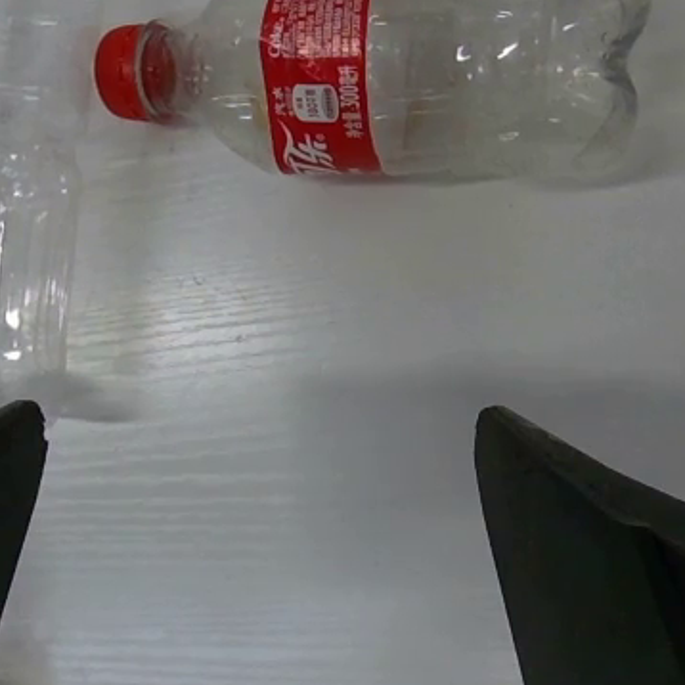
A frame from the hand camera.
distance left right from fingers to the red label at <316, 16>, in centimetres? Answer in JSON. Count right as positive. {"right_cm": 1.3}
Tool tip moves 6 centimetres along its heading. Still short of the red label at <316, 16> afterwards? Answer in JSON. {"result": true}
